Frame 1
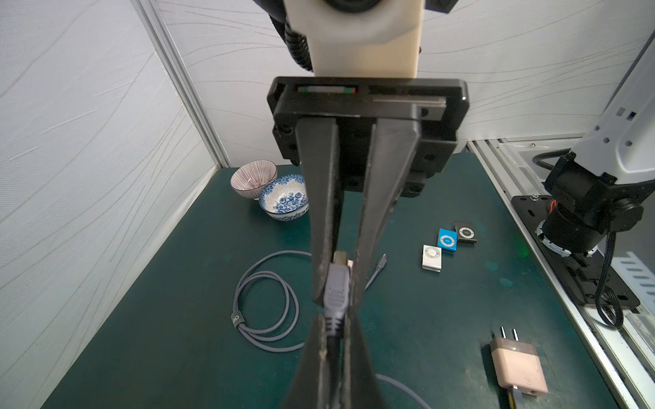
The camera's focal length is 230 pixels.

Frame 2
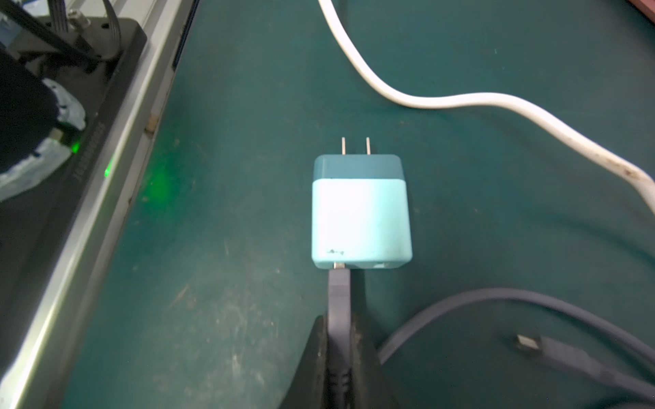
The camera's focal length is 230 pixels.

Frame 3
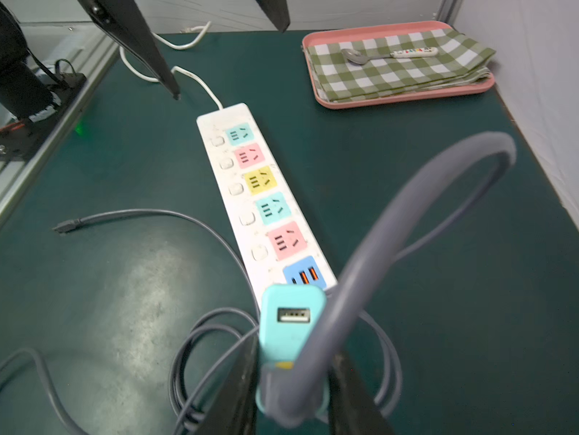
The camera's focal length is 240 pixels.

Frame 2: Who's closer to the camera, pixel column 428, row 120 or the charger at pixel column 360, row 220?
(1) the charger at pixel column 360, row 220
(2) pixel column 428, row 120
1
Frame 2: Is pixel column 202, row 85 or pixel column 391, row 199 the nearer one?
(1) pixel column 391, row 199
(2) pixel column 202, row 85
1
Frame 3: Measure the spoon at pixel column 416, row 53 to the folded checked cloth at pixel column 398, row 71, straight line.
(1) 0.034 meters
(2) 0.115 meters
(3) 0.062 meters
3
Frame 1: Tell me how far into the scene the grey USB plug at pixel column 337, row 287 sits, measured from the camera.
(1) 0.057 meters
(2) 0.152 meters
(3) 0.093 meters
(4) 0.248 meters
3
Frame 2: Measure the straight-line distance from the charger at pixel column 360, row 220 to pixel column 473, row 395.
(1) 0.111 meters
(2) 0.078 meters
2
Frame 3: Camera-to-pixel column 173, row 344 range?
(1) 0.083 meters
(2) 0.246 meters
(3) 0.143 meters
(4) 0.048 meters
2
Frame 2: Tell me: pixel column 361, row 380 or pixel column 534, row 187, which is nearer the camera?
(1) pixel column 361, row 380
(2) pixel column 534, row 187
1
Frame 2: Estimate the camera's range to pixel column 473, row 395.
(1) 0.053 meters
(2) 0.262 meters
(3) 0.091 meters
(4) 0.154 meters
3
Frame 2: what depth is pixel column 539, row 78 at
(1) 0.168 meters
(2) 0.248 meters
1
